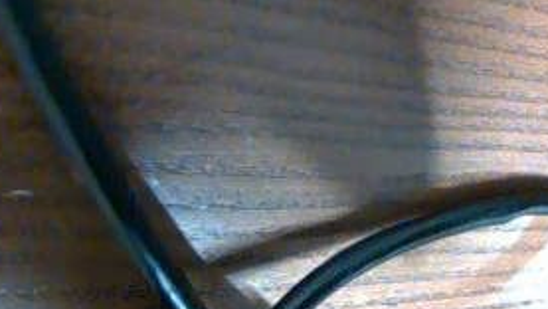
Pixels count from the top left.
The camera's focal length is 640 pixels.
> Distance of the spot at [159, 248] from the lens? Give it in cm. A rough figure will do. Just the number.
9
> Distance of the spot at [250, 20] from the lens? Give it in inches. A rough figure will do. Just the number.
3
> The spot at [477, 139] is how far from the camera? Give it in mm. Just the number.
109
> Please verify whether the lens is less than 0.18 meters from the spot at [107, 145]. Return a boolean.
True
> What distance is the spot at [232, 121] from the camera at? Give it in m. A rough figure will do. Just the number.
0.09
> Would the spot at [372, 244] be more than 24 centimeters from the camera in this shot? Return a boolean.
False
